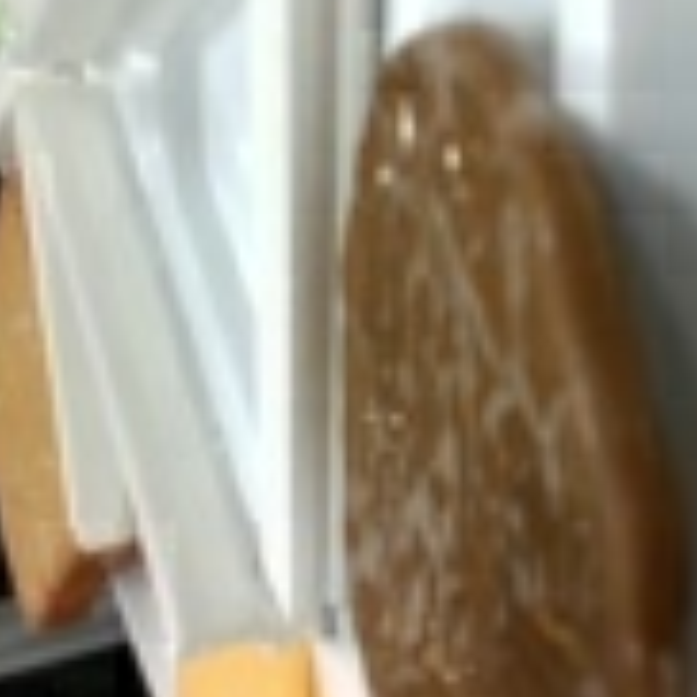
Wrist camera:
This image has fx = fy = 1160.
- Tell me the distance between the surface at (65, 233) and the surface at (340, 103). In inches, please.
- 2.6 inches
- If I drew a straight line from the surface at (340, 80) to the surface at (126, 348), how long would it be? In inches, please.
- 2.3 inches
- How far are the surface at (233, 425) and the surface at (134, 210) from each other? In inches, please.
- 1.3 inches
- Estimate depth: the surface at (134, 210). In inches, please.
- 6.2 inches
- Depth difference? the surface at (65, 233) vs. the surface at (340, 80). In inches, please.
- 2.2 inches
